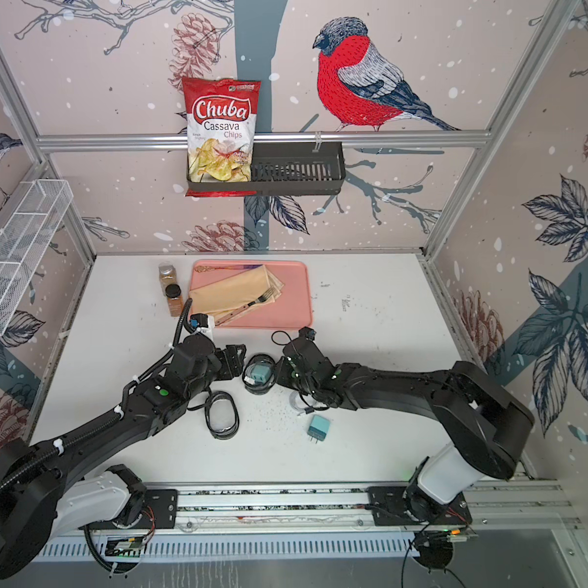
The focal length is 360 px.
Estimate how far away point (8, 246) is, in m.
0.805
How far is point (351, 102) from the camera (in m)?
0.907
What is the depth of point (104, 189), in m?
1.085
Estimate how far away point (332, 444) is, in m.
0.830
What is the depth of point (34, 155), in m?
0.953
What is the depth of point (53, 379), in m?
0.958
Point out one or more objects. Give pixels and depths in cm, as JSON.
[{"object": "red cassava chips bag", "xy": [222, 115], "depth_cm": 83.7}, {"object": "tan spice jar", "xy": [167, 273], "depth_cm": 104.5}]
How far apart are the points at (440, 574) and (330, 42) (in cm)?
112.2
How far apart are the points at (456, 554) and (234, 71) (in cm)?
113.4
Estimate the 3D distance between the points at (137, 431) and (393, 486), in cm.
57.3
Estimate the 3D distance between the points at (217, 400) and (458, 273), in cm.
83.4
